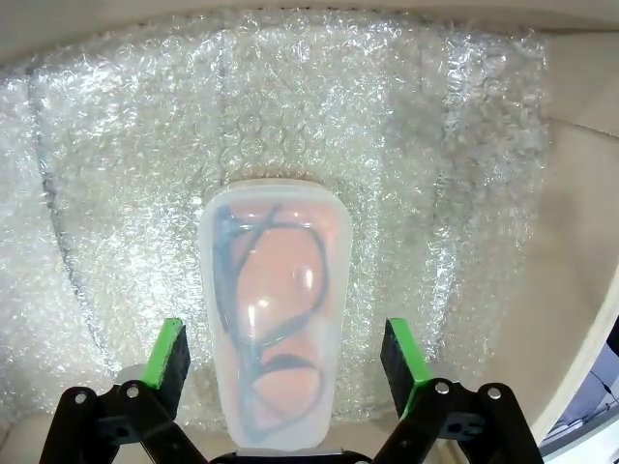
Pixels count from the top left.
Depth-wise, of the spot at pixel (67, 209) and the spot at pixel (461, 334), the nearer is the spot at pixel (67, 209).
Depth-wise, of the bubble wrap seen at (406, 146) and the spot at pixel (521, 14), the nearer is the spot at pixel (521, 14).
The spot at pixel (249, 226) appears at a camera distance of 13.4 centimetres.
